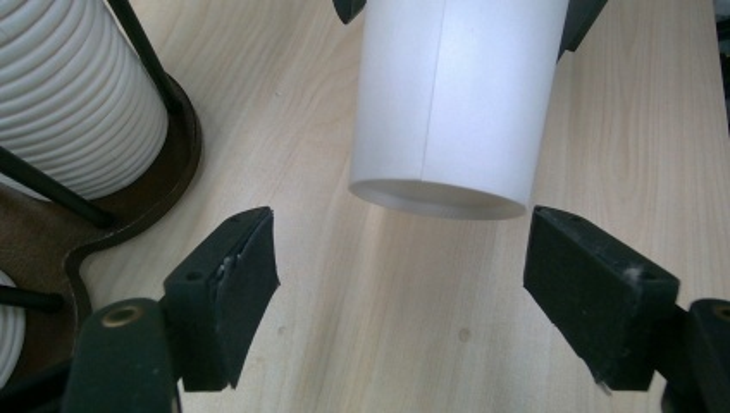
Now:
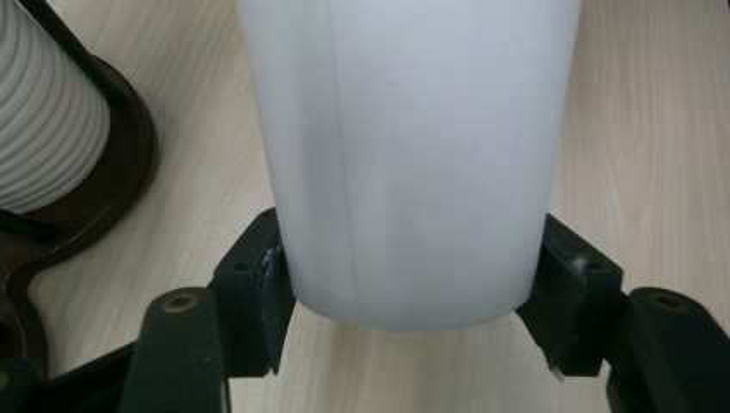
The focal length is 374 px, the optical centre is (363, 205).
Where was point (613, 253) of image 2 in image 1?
hidden
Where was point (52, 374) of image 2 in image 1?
hidden
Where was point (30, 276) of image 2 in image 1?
[83, 257]
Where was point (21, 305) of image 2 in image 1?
[75, 281]
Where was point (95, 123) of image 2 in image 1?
[157, 127]
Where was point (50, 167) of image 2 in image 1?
[118, 163]
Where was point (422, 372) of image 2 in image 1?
[424, 379]
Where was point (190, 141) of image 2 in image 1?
[233, 151]
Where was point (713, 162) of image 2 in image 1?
[699, 217]
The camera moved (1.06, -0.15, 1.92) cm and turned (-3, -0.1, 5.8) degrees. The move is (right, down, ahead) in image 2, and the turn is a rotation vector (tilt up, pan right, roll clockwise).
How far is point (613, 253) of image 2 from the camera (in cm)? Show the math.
Same point in image 1: hidden, so can't triangulate
Depth by eye ≈ 17.2 cm
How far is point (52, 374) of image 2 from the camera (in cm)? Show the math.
Same point in image 1: hidden, so can't triangulate
Depth by eye ≈ 13.9 cm
